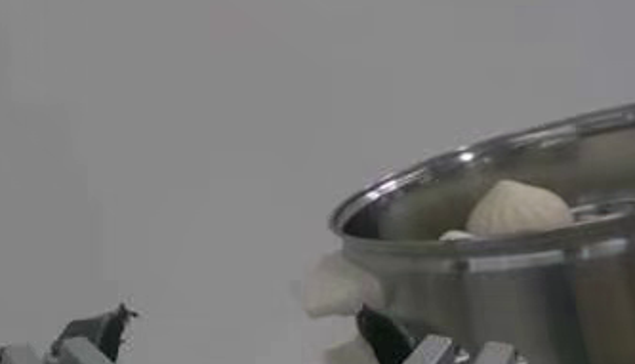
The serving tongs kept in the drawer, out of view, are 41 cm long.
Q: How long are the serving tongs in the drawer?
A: The serving tongs in the drawer are 41 cm long.
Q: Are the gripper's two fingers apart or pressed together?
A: Apart
Q: Which is nearer to us in this shot, the surface at [174, 328] or the surface at [389, 222]?
A: surface at [389, 222]
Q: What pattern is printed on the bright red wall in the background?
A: The background is plain grey, not bright red, and no pattern can be seen on it.
Q: What's the range from the camera to the bun at [521, 208] (cm)? Digits only.
A: 47
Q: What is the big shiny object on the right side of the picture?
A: A round metal pot or steamer
